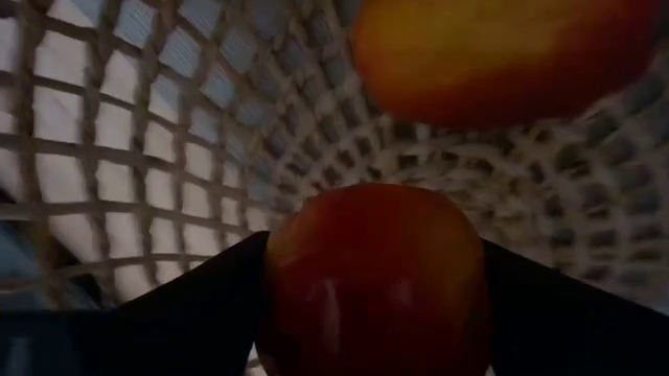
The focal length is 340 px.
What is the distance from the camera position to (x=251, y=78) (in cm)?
17.8

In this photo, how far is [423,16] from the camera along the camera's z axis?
8.9 centimetres

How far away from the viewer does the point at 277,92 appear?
179mm

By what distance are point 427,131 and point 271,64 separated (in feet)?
0.282

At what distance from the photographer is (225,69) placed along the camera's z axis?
0.177 meters

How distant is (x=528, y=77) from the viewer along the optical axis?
85 millimetres

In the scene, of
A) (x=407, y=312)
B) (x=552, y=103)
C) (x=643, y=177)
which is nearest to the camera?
(x=407, y=312)

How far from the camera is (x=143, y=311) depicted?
0.192 ft

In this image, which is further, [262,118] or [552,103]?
[262,118]

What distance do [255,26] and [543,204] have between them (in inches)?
6.61

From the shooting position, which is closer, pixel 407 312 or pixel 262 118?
pixel 407 312

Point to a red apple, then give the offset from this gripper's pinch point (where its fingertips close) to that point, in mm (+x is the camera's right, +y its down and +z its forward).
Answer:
[372,282], offset (-3, -1, -43)

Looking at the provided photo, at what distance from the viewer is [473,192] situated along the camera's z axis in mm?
176

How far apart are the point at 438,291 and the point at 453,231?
15mm

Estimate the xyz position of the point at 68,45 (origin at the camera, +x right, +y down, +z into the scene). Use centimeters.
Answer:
(-15.6, -8.4, 19.4)

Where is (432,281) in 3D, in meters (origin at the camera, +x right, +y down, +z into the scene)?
(0.019, 0.018, 0.068)

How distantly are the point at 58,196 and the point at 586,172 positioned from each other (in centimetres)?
34.2

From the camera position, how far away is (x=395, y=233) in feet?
0.234
